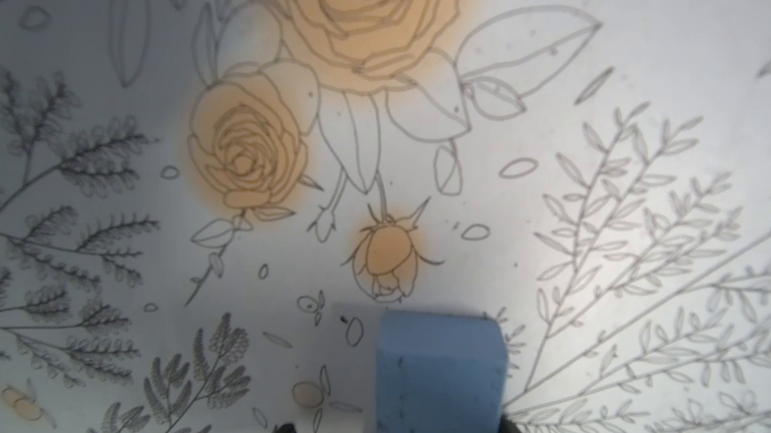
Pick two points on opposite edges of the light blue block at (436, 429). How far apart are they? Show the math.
Real size: about 2.8 cm
Edges: (377, 428), (497, 431)
Size in pixels = sqrt((497 - 377)^2 + (431 - 428)^2) = 120 px
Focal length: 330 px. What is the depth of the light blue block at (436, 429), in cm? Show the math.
Distance = focal length * real size / size in pixels = 330 * 2.8 / 120 = 7.7 cm
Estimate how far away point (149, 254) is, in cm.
8.6
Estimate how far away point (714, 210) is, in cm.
6.9
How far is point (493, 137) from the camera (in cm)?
6.9
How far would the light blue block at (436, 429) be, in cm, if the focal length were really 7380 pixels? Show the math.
Distance = focal length * real size / size in pixels = 7380 * 2.8 / 120 = 172.2 cm
